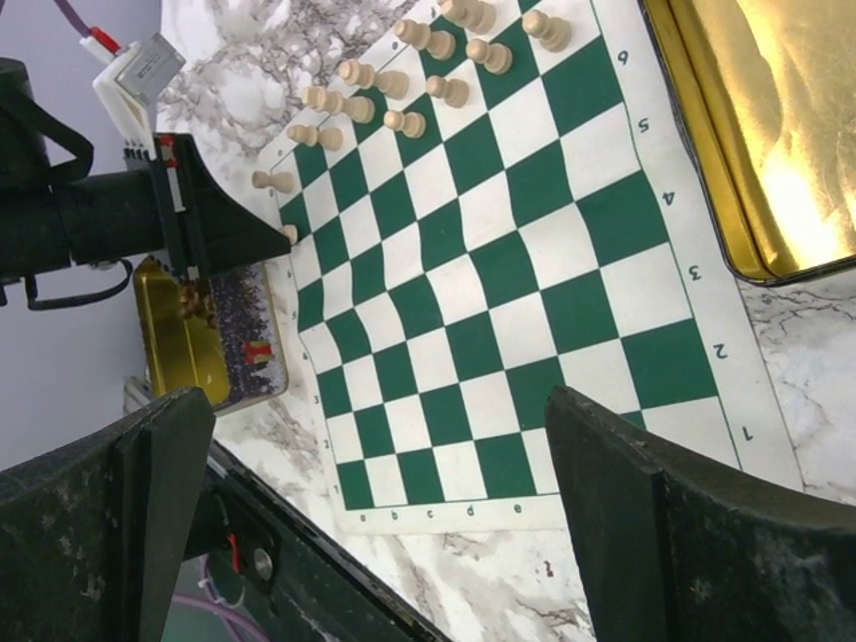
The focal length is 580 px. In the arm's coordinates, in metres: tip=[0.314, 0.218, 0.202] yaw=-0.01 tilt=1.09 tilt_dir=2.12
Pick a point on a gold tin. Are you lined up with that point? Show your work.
Gold tin: at (816, 87)
Going straight down, the gripper lands at: (664, 356)
Gap right in the image ≈ 0.061 m
Gap up in the image ≈ 0.109 m
Image right, in the arm's axes = (cos(yaw), sin(yaw)) = (cos(-0.01), sin(-0.01)) = (1.000, -0.010)
Image up, in the arm's axes = (-sin(yaw), cos(yaw)) = (0.010, 1.000)
Move = gap right · image right + gap up · image up = 0.061 · (1.000, -0.010) + 0.109 · (0.010, 1.000) = (0.062, 0.108) m
Goal = tip + move = (0.314, 0.218) + (0.062, 0.108) = (0.376, 0.326) m
Distance to move = √(0.062² + 0.108²) = 0.125 m
Lined up (within 0.02 m)? 0.125 ≥ 0.02, so no
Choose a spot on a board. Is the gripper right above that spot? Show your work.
Board: at (508, 273)
Going straight down, the gripper lands at: (664, 356)
Gap right in the image ≈ -0.087 m
Gap up in the image ≈ 0.044 m
Image right, in the arm's axes = (cos(yaw), sin(yaw)) = (cos(-0.01), sin(-0.01)) = (1.000, -0.010)
Image up, in the arm's axes = (-sin(yaw), cos(yaw)) = (0.010, 1.000)
Move = gap right · image right + gap up · image up = -0.087 · (1.000, -0.010) + 0.044 · (0.010, 1.000) = (-0.087, 0.045) m
Goal = tip + move = (0.314, 0.218) + (-0.087, 0.045) = (0.227, 0.263) m
Distance to move = √((-0.087)² + 0.045²) = 0.098 m
Lined up (within 0.02 m)? 0.098 ≥ 0.02, so no
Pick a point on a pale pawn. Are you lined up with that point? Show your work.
Pale pawn: at (557, 40)
Going straight down, the gripper lands at: (664, 356)
Gap right in the image ≈ -0.049 m
Gap up in the image ≈ 0.162 m
Image right, in the arm's axes = (cos(yaw), sin(yaw)) = (cos(-0.01), sin(-0.01)) = (1.000, -0.010)
Image up, in the arm's axes = (-sin(yaw), cos(yaw)) = (0.010, 1.000)
Move = gap right · image right + gap up · image up = -0.049 · (1.000, -0.010) + 0.162 · (0.010, 1.000) = (-0.047, 0.162) m
Goal = tip + move = (0.314, 0.218) + (-0.047, 0.162) = (0.267, 0.380) m
Distance to move = √((-0.047)² + 0.162²) = 0.169 m
Lined up (within 0.02 m)? 0.169 ≥ 0.02, so no
